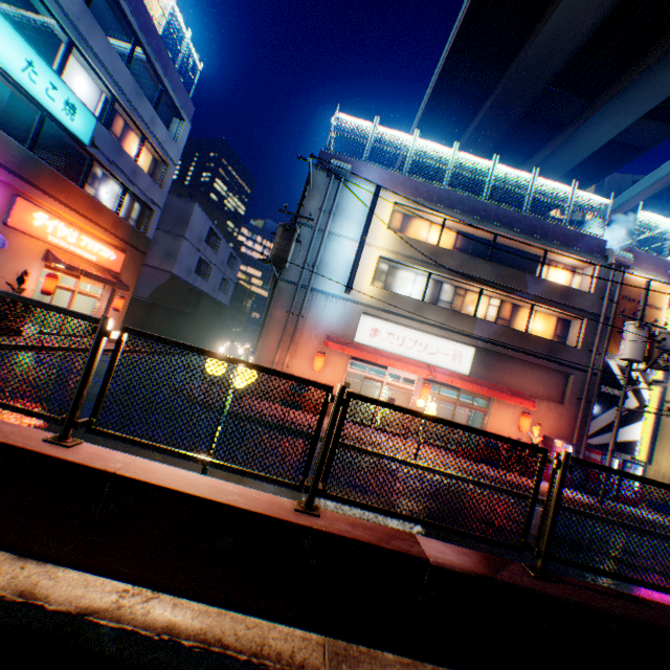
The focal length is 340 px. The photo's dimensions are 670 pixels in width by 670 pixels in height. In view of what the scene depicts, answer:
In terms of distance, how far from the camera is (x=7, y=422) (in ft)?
11.1

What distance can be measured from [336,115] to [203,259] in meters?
19.0

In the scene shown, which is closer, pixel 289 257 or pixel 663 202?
pixel 289 257

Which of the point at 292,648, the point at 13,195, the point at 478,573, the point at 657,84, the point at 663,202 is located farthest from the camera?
the point at 663,202

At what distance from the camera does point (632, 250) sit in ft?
58.2

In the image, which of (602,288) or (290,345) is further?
(602,288)

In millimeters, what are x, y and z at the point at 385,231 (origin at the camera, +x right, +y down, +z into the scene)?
(2577, -5233, 17000)

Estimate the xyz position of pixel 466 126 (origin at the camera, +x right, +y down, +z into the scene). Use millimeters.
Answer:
(11625, -18479, 29641)

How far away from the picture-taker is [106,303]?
19.0m

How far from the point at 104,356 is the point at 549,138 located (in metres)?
36.2

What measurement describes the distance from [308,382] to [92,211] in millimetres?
17586

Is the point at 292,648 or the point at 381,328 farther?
the point at 381,328

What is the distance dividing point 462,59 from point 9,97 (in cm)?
2622

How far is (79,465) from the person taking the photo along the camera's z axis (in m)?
3.00

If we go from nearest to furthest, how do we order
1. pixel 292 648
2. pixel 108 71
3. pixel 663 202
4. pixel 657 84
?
pixel 292 648 < pixel 108 71 < pixel 657 84 < pixel 663 202

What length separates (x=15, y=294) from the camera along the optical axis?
139 inches

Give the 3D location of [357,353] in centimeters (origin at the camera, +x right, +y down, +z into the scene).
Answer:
(104, 85, 1552)

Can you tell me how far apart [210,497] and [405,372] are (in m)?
14.4

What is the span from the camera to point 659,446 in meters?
18.5

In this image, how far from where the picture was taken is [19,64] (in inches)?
427

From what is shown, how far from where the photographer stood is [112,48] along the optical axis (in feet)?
46.6

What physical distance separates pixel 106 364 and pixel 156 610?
14.0 m
